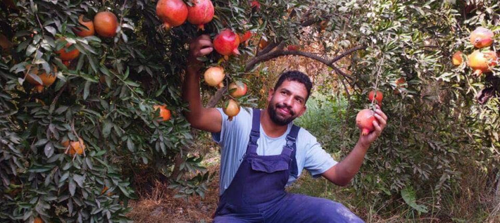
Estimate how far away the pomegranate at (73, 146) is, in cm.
135.0
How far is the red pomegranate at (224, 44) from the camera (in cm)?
152.5
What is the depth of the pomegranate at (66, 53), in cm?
127.8
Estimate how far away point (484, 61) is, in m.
2.035
